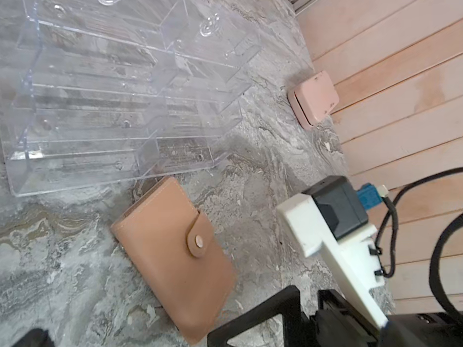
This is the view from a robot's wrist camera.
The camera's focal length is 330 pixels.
Q: For this image, determine the depth of the wallet at (164, 232). A rough figure will do. Don't use digits.
A: Twenty-six centimetres.
Q: how long is the thing, the wallet at (164, 232)
A rough figure will do. Don't use digits.
A: Eleven centimetres.
